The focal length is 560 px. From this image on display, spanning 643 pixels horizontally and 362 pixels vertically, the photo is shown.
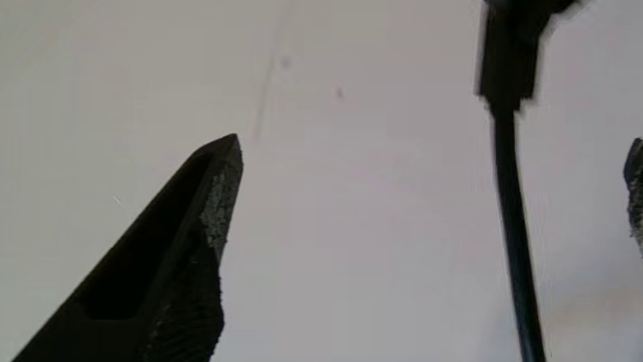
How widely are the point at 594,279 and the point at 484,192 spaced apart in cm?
12.5

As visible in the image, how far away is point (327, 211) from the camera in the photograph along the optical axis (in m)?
0.43

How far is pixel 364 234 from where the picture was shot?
0.43m

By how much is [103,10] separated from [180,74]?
0.07 m

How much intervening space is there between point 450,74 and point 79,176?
293 mm

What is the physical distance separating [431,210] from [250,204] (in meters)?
0.14

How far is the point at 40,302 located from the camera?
401 mm

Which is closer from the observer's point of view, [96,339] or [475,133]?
[96,339]

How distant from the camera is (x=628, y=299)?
0.46 m

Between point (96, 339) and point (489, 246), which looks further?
point (489, 246)

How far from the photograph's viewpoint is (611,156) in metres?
0.47

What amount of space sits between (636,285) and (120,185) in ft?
1.41

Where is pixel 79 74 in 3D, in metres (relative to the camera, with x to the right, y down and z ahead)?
(-0.171, -0.076, 0.418)

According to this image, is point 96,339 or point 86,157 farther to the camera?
point 86,157

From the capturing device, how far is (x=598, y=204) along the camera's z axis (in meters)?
0.46

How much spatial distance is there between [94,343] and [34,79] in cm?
39.2

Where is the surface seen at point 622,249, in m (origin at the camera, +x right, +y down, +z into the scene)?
(0.265, 0.061, 0.462)

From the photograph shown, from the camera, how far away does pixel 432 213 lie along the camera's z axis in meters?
0.44

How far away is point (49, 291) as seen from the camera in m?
0.40

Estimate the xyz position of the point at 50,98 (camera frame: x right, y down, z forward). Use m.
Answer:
(-0.189, -0.058, 0.414)

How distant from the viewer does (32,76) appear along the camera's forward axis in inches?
16.28
